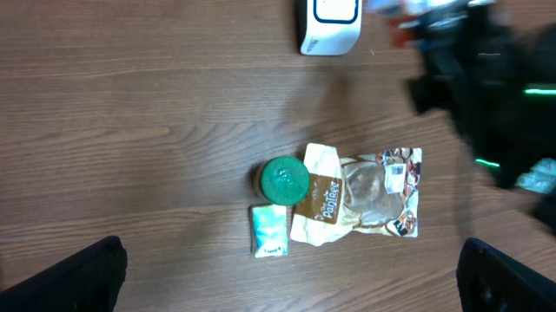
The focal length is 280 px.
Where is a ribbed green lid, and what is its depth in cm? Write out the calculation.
Location: (284, 176)
Edge pixels: (261, 180), (309, 180)
Size in pixels = 309 - 261 = 48 px
True size ≈ 6.5 cm
Depth = focal length · true size / size in pixels = 280 · 6.5 / 48 = 37.9 cm
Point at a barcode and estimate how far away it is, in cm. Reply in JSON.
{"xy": [398, 168], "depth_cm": 47.7}
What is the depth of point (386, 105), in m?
0.510
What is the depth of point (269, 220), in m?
0.416
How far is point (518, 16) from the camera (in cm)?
59.9
